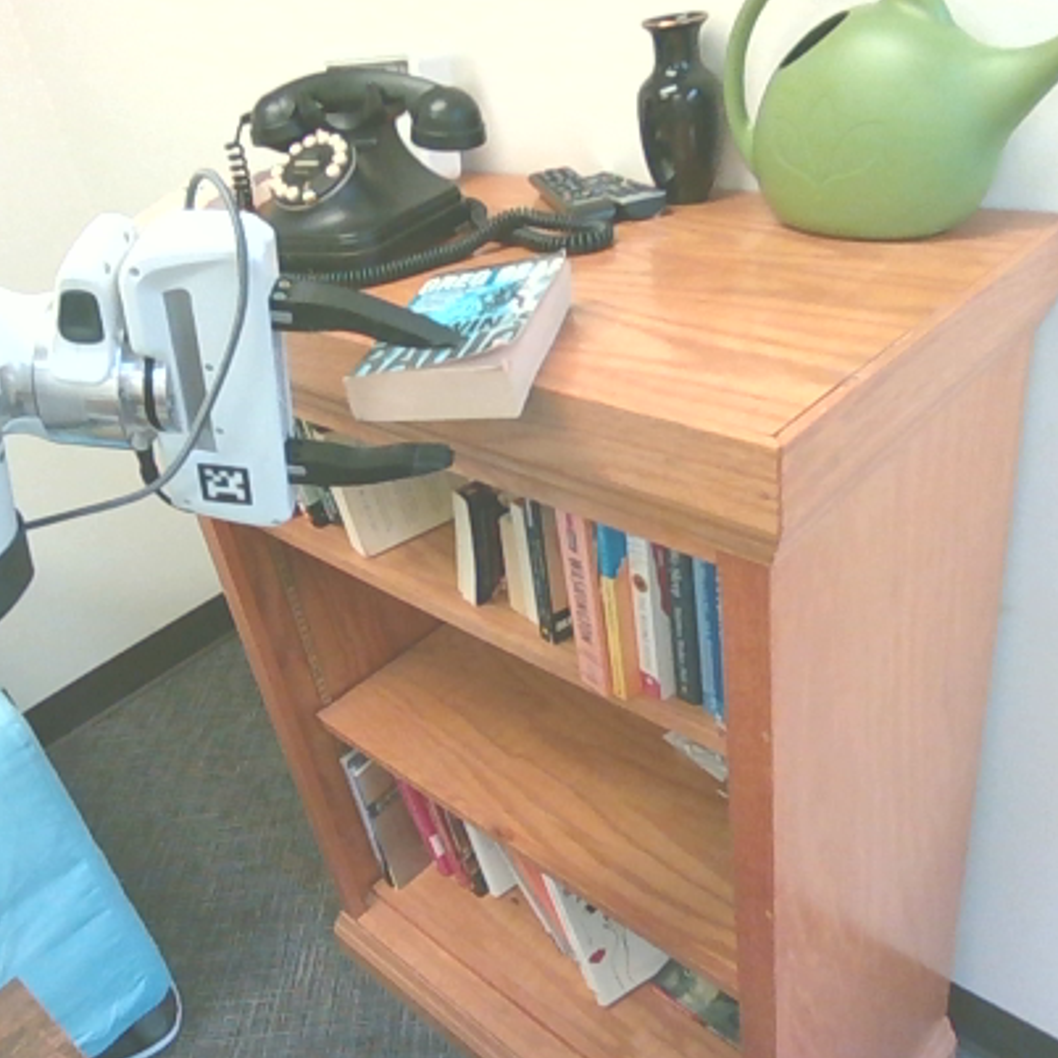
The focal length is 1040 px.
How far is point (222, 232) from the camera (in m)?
0.526
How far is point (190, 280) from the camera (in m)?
0.535
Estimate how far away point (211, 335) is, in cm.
55.9
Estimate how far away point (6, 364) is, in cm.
54.9
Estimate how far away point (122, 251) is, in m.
0.542
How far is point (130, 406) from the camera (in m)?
0.576
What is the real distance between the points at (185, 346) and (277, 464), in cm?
9.1
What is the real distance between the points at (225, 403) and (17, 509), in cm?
12.4
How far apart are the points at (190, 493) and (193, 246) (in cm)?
17.4
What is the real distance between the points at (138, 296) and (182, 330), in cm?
3.1
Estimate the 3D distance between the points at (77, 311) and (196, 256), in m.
0.071
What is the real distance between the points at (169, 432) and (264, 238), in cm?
13.7
